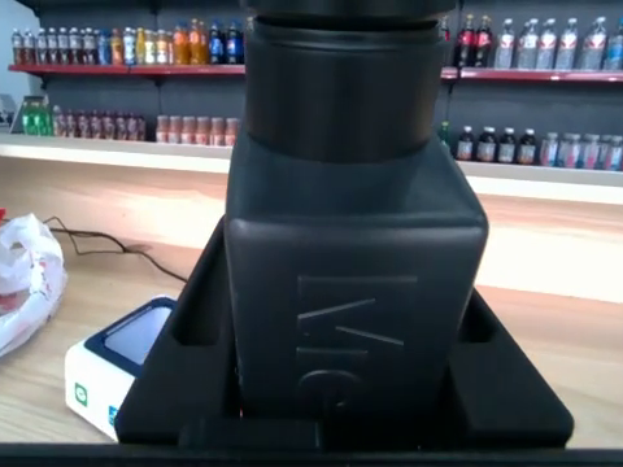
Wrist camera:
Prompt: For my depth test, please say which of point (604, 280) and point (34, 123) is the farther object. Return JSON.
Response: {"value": "point (34, 123)"}

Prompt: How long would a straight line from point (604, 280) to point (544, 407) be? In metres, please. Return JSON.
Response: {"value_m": 0.626}

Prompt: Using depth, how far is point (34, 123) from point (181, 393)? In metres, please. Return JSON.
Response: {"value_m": 2.791}

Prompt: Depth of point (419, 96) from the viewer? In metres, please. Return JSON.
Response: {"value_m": 0.067}

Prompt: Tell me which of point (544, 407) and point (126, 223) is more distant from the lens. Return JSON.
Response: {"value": "point (126, 223)"}

